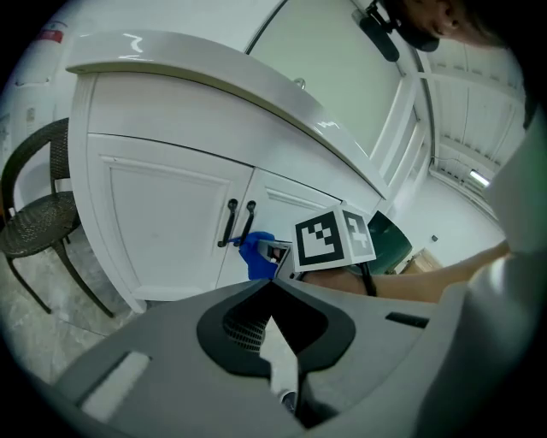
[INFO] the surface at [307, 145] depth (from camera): 9.0 inches.
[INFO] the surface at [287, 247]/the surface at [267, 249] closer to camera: The surface at [287, 247].
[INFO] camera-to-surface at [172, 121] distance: 5.0 inches.
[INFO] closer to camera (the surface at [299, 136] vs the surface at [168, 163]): The surface at [168, 163].
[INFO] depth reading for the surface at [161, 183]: 6.6 inches.
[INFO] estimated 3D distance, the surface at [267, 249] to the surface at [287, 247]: 2.2 inches.
